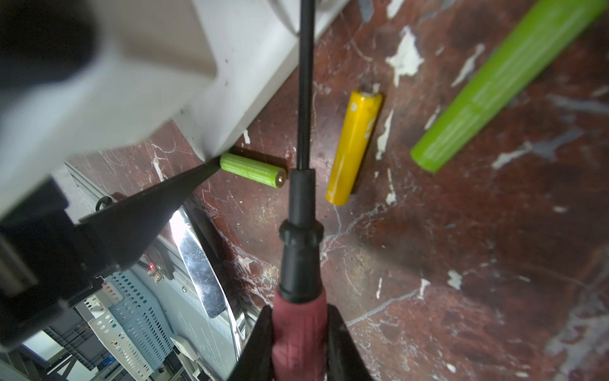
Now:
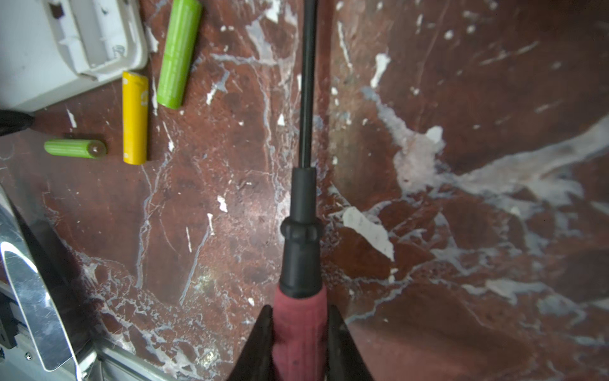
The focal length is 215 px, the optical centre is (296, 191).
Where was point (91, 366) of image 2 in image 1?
[242, 321]
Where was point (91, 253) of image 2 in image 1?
[248, 250]
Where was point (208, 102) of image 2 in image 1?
[495, 166]
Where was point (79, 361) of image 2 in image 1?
[234, 320]
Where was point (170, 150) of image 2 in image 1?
[388, 202]
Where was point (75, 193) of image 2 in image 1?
[238, 201]
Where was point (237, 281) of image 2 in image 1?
[437, 346]
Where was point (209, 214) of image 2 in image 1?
[424, 281]
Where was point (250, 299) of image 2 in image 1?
[450, 365]
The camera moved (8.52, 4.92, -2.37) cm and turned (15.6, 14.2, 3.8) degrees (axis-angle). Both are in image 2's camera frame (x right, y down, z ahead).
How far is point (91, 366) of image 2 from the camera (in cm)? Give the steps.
Match in image 1: (242, 321)
Lens distortion: small, but non-square pixels can throw off triangulation
Estimated depth ≈ 19.3 cm
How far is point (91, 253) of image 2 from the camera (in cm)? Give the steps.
Match in image 1: (248, 250)
Lens distortion: small
Without the rotation = (248, 250) rotated by (-15.6, -14.2, -3.8) degrees = (183, 336)
Shift in x = 183 - 91 = 92 px
Pixels from centre = 183 - 296 = -113 px
Depth = (focal length × move right - pixels from centre × move ahead) / shift = (215 × 8.52 - (-113) × (-2.37)) / 92 = (1831.8 - 267.81) / 92 = 1563.99 / 92 = 17.0 cm
